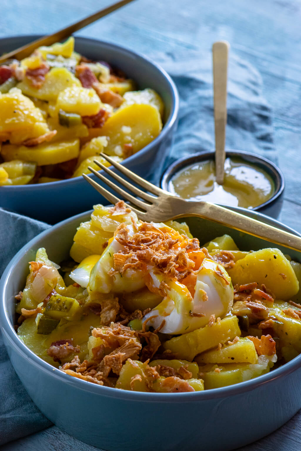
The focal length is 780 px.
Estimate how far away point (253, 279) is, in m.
0.438
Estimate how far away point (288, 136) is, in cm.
65.2
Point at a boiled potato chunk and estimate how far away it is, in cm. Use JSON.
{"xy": [203, 338], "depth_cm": 39.5}
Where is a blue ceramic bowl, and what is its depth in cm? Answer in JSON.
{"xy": [246, 157], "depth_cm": 57.5}
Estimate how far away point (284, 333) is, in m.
0.404
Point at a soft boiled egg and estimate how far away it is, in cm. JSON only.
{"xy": [194, 302], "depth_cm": 39.8}
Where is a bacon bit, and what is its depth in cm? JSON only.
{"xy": [175, 385], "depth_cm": 37.1}
